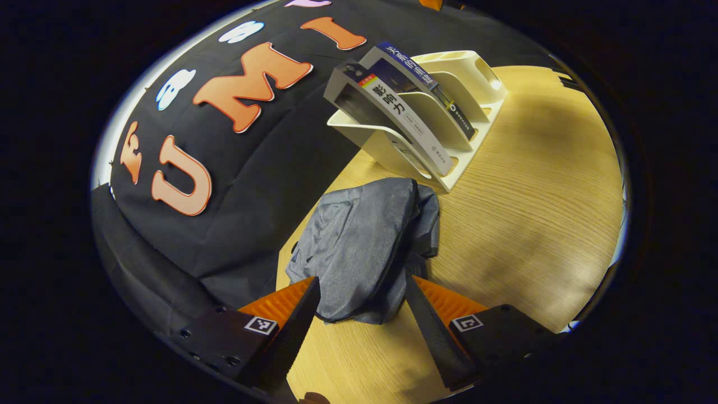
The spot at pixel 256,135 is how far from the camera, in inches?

19.5 inches

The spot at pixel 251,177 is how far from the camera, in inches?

21.9 inches

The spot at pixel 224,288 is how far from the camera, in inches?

24.7 inches

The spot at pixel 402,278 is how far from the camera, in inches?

7.8 inches

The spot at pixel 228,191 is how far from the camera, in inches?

21.3 inches

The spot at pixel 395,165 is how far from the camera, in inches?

12.7 inches

